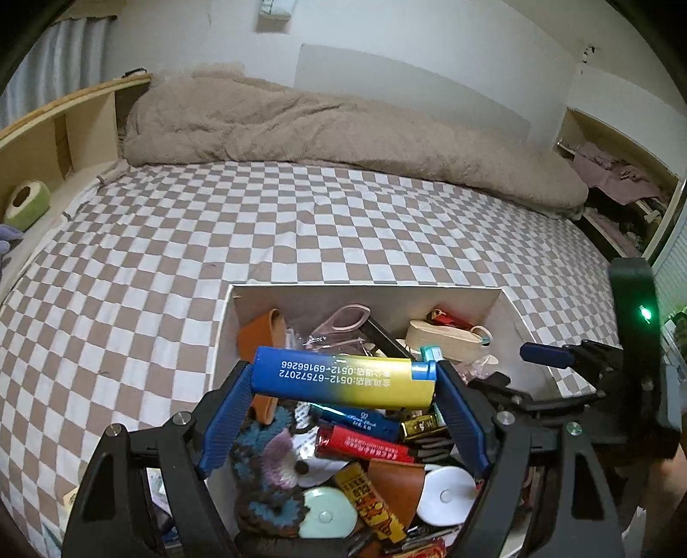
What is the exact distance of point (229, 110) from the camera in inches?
23.09

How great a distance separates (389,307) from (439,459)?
0.529 ft

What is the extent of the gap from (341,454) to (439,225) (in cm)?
55.9

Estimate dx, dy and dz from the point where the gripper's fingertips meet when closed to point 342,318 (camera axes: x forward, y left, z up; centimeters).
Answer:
(13.7, -0.2, 1.0)

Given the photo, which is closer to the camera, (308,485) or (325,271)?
(308,485)

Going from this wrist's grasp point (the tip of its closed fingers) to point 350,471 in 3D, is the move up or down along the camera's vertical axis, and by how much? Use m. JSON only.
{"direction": "down", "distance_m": 0.093}

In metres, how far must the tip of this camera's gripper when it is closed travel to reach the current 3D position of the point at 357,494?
0.112

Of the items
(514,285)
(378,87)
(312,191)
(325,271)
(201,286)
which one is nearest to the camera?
(201,286)

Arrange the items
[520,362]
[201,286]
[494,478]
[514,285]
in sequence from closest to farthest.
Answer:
[494,478] → [520,362] → [201,286] → [514,285]

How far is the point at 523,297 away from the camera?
0.464m

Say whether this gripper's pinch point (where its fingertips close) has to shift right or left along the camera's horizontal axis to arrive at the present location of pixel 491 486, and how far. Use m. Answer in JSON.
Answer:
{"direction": "right", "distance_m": 0.037}

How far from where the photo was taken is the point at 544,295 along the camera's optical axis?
18.99 inches

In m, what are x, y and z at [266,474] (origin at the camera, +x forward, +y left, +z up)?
(0.150, 0.053, -0.128)

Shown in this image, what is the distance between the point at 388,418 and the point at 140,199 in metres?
0.655

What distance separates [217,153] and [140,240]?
0.400 m

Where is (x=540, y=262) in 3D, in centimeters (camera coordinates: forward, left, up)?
(58.4, -56.2, 9.1)

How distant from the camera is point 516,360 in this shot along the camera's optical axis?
0.823 ft

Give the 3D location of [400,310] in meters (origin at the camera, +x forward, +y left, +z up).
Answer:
(0.278, -0.064, -0.017)

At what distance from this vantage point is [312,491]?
15.2cm

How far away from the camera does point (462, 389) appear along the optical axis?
8.7 cm

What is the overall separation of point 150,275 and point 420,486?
1.446 ft

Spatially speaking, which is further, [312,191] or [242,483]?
[312,191]

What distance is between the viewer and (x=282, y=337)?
0.774 feet

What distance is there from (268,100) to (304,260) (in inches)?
23.64

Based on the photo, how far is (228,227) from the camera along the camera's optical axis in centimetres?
45.1

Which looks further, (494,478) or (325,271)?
(325,271)

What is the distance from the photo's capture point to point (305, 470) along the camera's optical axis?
16.5 centimetres
